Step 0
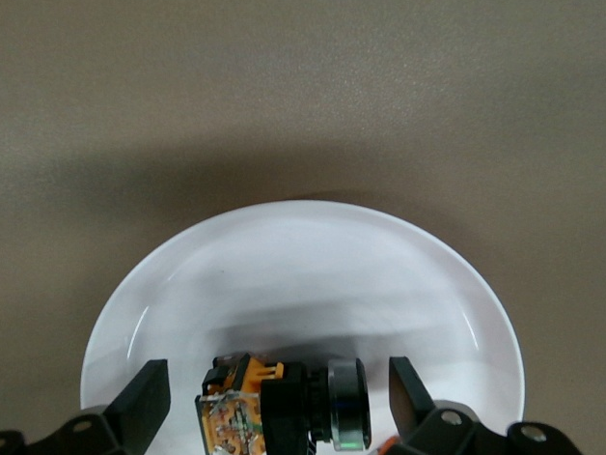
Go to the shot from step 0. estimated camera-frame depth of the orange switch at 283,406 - 0.146 m.
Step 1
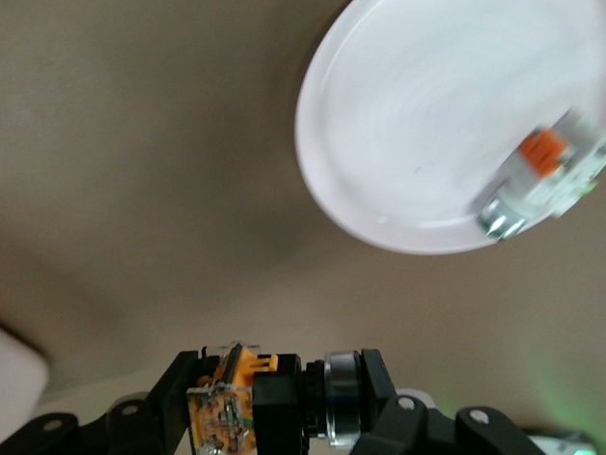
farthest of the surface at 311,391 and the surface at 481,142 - The surface at 481,142.
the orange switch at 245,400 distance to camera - 0.135 m.
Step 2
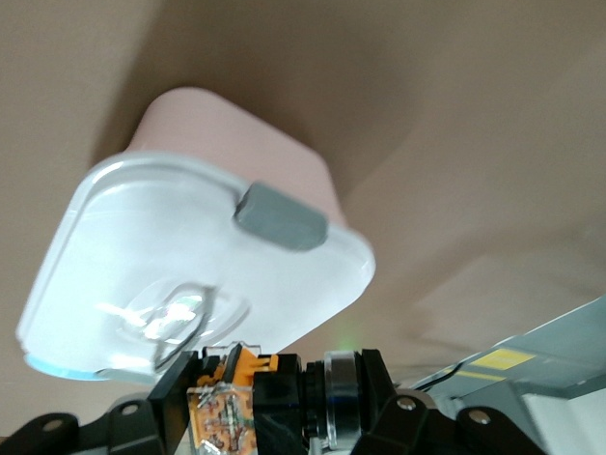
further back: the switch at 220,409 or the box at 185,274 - The box.
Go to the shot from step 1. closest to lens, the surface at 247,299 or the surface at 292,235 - The surface at 292,235.
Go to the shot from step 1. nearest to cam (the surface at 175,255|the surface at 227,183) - The surface at 227,183.
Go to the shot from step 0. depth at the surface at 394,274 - 0.160 m.
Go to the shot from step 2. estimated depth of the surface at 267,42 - 0.311 m.
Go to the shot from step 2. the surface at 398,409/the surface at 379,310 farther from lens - The surface at 379,310.
